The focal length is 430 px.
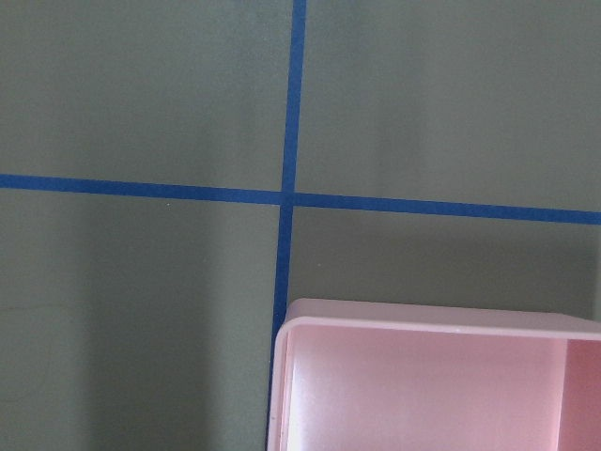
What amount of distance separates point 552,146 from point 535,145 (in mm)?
14

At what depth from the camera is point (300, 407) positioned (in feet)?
1.081

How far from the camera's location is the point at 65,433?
32.6 centimetres

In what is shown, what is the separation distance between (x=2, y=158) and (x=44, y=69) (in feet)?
0.238

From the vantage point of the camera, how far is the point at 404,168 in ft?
1.094

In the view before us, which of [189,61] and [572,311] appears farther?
[572,311]

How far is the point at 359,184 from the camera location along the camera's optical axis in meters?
0.332

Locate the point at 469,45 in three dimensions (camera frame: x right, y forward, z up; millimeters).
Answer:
(128, 333, 137)

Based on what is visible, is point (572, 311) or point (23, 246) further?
point (572, 311)

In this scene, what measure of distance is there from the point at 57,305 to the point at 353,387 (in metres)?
0.230

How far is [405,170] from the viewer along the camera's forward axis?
1.094ft

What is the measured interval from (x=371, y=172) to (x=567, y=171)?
15.6 centimetres

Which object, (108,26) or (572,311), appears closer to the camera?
(108,26)

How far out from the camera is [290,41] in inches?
12.81

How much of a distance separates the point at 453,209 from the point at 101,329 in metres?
0.282

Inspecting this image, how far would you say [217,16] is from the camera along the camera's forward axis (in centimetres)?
32.2

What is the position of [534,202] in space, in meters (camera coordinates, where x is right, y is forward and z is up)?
(0.182, 0.340, 0.017)

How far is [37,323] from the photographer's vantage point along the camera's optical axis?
0.322 metres

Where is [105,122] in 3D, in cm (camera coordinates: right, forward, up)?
(-14.5, 32.0, 7.5)

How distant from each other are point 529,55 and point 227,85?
9.18 inches

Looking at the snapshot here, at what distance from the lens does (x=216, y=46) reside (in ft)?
1.059
